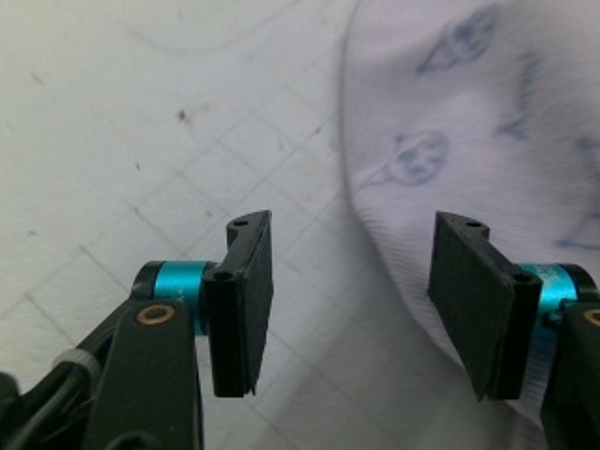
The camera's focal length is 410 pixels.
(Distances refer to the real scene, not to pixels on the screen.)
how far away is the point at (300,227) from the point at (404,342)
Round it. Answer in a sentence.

The estimated distance from the point at (300,227) to the point at (404,342) is 5 centimetres.

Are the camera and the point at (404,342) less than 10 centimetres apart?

no

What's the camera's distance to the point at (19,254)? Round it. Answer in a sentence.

The depth of the point at (19,254) is 13 centimetres.

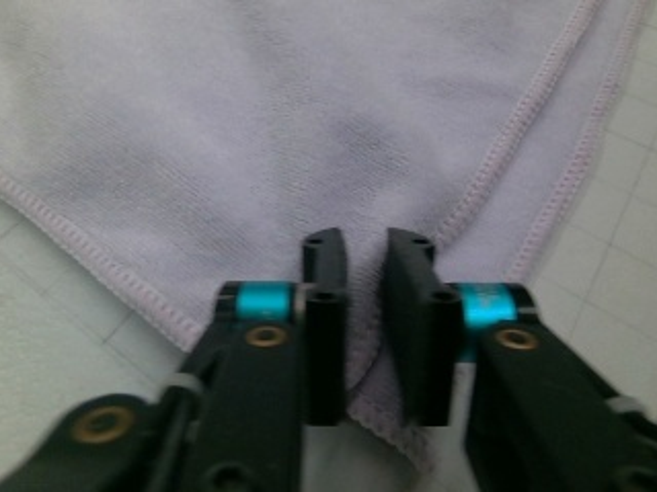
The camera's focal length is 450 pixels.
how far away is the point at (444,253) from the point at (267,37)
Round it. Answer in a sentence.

The estimated distance from the point at (444,253) to the point at (267,37) is 10 centimetres.

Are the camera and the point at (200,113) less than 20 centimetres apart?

yes

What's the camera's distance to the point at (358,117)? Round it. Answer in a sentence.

The depth of the point at (358,117) is 14 centimetres.

